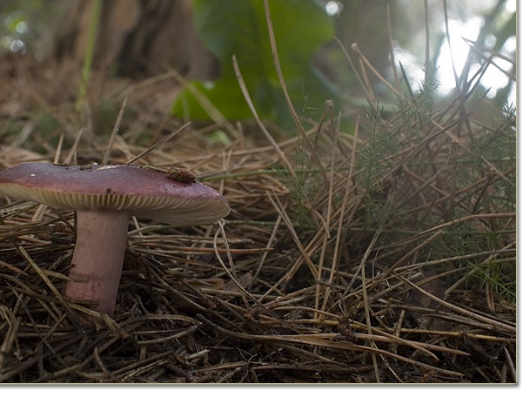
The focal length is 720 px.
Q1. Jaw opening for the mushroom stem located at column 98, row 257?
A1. Probably around 1.9 centimeters.

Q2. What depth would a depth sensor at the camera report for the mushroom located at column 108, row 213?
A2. Looks like 27.0 centimeters.

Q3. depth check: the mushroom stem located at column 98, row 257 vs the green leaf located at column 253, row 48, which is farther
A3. The green leaf.

